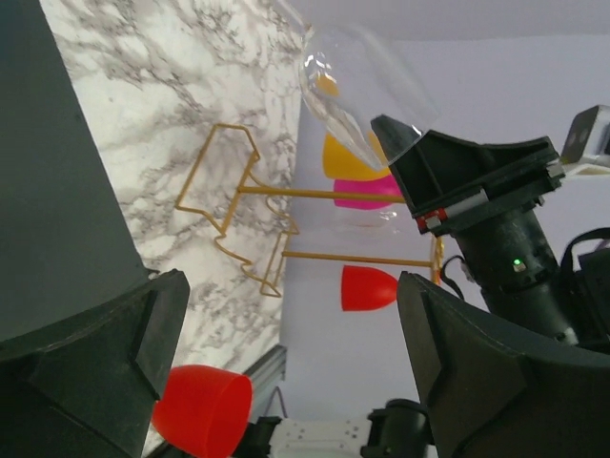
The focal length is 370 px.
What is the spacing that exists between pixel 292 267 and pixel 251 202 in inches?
11.11

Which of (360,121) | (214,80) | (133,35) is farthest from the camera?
(214,80)

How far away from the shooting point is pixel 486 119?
30.34 inches

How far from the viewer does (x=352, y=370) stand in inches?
35.62

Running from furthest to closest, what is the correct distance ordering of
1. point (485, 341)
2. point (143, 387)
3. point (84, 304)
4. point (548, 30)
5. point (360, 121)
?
point (548, 30), point (84, 304), point (360, 121), point (143, 387), point (485, 341)

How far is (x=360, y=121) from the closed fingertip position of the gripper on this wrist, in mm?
140

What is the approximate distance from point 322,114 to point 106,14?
0.272 m

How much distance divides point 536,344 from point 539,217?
781mm

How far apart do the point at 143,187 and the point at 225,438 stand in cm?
29.3

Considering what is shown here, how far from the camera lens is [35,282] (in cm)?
28.8

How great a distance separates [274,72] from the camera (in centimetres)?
71.7

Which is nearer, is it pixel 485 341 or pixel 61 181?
pixel 485 341

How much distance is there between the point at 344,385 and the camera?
915 millimetres

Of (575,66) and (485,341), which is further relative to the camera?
(575,66)

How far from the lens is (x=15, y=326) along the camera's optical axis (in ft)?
0.915

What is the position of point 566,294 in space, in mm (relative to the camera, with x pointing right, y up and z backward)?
(179, -42, -256)

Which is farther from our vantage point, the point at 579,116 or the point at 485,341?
the point at 579,116

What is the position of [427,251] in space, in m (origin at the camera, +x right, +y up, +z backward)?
(0.264, -0.039, -0.827)

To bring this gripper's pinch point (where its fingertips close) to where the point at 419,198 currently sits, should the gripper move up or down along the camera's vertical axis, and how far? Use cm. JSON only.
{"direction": "up", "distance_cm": 4.4}

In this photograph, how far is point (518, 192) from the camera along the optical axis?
24.1cm

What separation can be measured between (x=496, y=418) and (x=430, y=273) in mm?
664

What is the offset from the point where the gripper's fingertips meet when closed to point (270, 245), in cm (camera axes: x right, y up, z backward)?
(-7.5, -0.7, -65.9)

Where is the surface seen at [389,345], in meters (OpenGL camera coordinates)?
(0.189, -0.261, -0.868)

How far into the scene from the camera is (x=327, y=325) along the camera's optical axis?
3.003 ft

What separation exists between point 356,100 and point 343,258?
20.54 inches

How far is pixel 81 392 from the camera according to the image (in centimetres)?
8.2

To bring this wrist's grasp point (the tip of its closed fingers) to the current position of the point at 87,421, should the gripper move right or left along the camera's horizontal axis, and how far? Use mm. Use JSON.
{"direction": "left", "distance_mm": 44}
